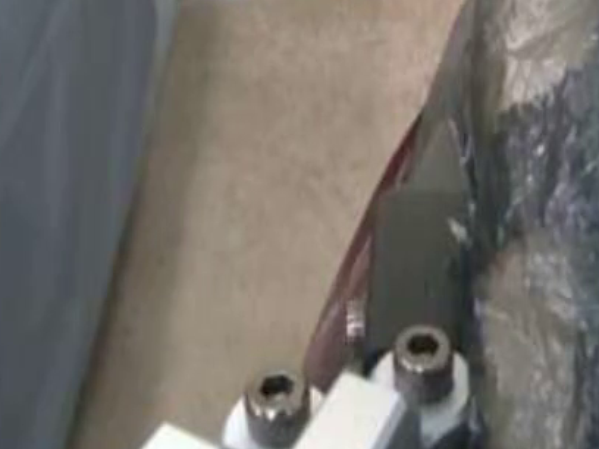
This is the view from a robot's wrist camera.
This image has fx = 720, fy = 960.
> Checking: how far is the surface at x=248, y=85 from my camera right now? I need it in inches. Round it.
33 inches
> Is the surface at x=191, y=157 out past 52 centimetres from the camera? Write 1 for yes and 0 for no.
1
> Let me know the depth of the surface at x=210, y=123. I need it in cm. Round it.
82 centimetres
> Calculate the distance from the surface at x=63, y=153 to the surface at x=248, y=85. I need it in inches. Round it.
13 inches
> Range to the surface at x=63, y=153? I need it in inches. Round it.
21 inches
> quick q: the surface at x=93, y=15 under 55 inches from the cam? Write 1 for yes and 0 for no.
1
